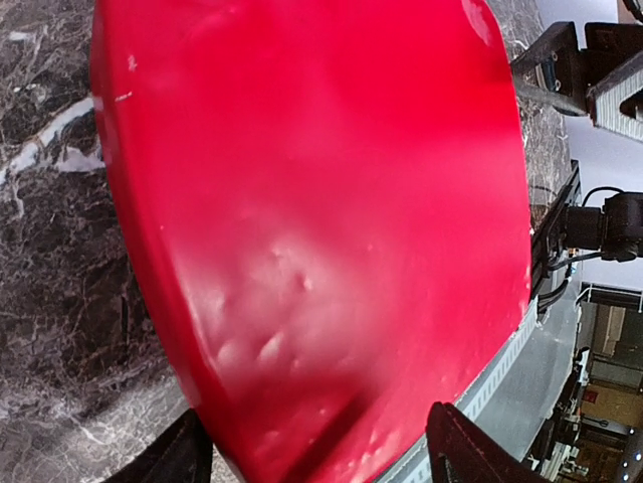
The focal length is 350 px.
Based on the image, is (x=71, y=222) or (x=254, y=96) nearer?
(x=254, y=96)

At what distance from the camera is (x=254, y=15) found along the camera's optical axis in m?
0.066

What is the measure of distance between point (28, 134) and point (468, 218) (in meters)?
0.161

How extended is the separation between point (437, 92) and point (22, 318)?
0.164m

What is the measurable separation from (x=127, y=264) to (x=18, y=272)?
41 mm

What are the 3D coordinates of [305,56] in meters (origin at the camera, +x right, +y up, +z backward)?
(-0.002, 0.045, -0.075)

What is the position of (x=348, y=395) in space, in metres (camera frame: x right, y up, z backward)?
(0.010, -0.044, -0.092)

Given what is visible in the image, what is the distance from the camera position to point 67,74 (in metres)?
0.090

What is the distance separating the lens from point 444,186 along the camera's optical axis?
110 mm

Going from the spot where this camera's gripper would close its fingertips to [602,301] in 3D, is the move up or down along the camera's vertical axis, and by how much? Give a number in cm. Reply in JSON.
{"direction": "down", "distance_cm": 7.6}

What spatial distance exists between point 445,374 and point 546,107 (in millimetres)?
441

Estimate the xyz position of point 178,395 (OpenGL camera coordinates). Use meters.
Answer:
(-0.055, -0.063, -0.125)

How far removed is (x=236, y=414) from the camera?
0.237 feet

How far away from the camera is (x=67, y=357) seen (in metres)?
0.099

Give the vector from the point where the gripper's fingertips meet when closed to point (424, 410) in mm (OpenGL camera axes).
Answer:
(40, -9, -23)

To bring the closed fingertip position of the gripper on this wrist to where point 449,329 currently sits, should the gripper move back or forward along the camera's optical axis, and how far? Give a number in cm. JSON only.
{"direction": "forward", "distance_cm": 2.6}

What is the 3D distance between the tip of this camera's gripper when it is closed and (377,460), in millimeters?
31

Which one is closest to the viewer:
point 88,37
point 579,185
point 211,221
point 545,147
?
point 211,221

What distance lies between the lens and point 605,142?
46.5 centimetres

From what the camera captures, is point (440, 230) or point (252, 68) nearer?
point (252, 68)

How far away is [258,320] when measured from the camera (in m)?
0.074

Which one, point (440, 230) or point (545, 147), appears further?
point (545, 147)

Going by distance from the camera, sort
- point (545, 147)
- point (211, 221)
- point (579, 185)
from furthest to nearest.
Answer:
1. point (579, 185)
2. point (545, 147)
3. point (211, 221)

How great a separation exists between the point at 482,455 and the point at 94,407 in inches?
5.14

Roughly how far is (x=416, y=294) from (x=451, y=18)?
109 mm

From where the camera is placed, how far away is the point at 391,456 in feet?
0.351

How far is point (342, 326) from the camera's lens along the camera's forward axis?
8.8 centimetres
